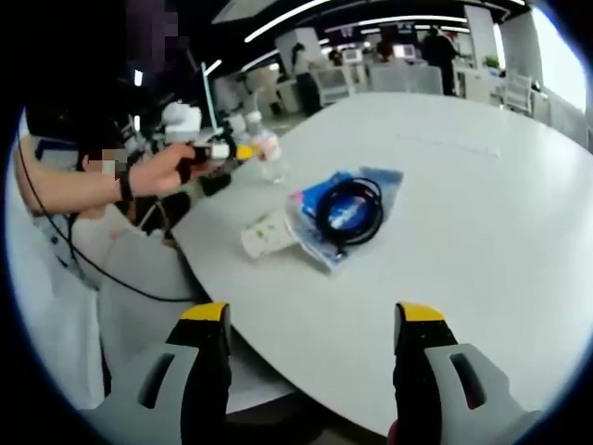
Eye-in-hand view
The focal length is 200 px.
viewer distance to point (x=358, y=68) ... 237.4 cm
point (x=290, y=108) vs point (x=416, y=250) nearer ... point (x=416, y=250)
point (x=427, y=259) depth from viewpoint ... 21.4 cm
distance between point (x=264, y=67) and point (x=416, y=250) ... 483.4 cm
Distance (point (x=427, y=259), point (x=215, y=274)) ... 33.4 cm
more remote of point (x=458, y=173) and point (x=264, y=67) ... point (x=264, y=67)
